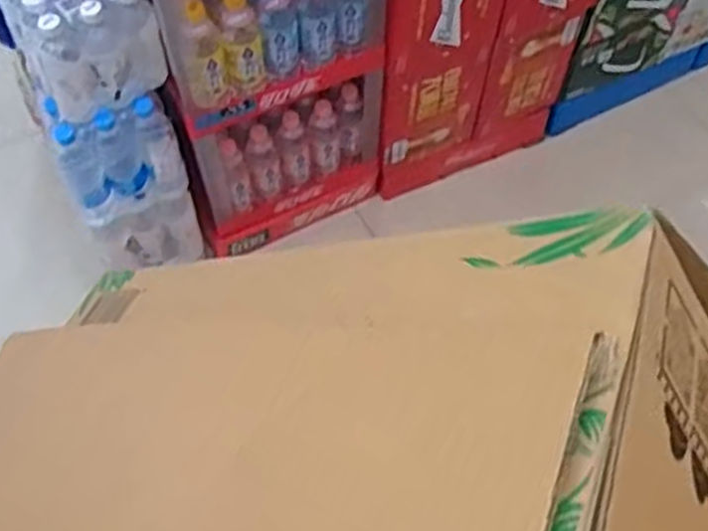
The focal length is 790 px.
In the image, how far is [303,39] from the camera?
116.4 cm

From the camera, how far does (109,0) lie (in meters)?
1.017

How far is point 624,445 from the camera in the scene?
353 millimetres

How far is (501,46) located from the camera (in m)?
1.369

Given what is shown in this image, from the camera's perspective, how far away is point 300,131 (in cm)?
138.4

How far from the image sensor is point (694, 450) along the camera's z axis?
0.422m

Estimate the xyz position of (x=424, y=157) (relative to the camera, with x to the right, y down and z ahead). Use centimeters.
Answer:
(13.8, -22.1, 157.8)

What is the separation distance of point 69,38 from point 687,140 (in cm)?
132.5

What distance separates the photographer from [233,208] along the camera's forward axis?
4.754 feet

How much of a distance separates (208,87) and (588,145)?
0.940m

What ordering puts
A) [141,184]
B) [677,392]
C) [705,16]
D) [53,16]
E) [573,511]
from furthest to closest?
[705,16], [141,184], [53,16], [677,392], [573,511]

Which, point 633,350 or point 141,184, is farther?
point 141,184

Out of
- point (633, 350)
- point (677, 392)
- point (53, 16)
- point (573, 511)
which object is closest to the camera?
point (573, 511)

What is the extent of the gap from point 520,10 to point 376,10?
28.1cm

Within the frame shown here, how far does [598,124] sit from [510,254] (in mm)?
1378

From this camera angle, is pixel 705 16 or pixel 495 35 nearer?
pixel 495 35

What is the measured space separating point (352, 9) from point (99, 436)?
754 millimetres

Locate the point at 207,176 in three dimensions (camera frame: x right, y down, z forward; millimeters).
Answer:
(-249, -153, 1318)

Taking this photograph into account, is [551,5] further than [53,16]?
Yes

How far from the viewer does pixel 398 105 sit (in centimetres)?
139.4

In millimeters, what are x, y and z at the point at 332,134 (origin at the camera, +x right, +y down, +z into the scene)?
(-40, -242, 1425)

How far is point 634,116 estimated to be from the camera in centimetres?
172.8

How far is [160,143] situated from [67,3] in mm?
275
